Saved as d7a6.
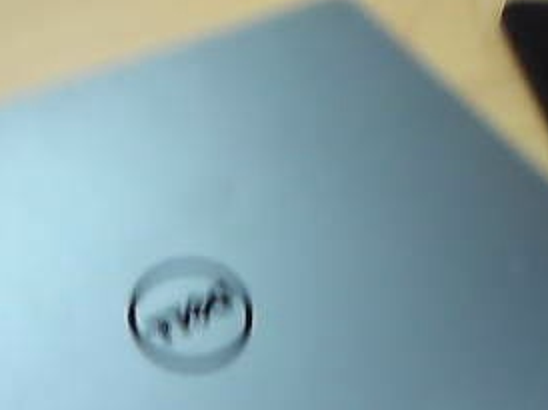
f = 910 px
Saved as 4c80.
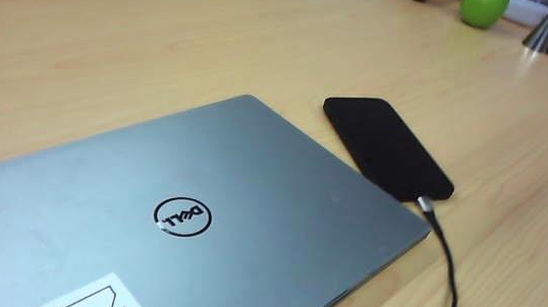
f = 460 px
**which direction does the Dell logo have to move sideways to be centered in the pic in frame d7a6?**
right

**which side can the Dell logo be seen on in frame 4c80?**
left

